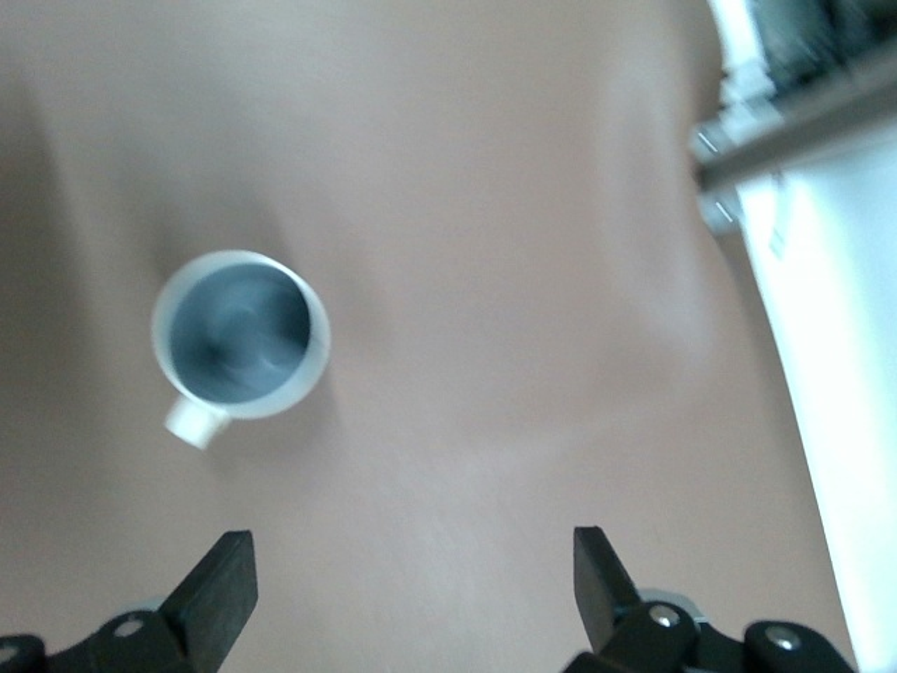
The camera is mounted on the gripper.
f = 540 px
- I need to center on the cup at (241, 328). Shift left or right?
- left
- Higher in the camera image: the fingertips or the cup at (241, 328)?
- the cup at (241, 328)
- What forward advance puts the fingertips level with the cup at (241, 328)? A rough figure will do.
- approx. 20 cm
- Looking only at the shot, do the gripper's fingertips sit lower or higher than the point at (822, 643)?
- higher
